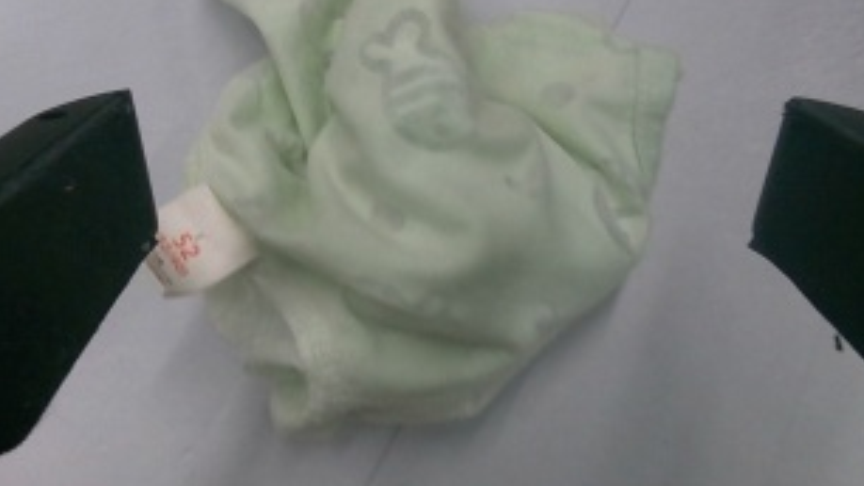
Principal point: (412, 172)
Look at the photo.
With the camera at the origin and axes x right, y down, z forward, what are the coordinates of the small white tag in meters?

(-0.044, 0.016, 0.131)

